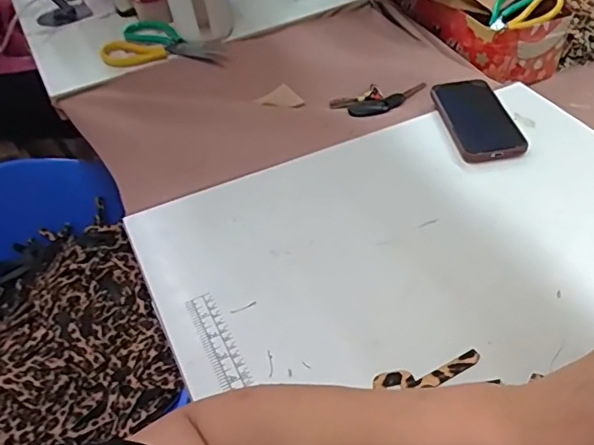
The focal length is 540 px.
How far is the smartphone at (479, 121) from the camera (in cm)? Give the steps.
Edge pixels: (459, 81), (501, 160)
True size parallel to the image plane ≈ 10.9 cm
Apparent size = √((501 − 459)² + (160 − 81)²) = 89 px
Depth = focal length × true size ÷ apparent size = 540 × 10.9 ÷ 89 = 66.1 cm
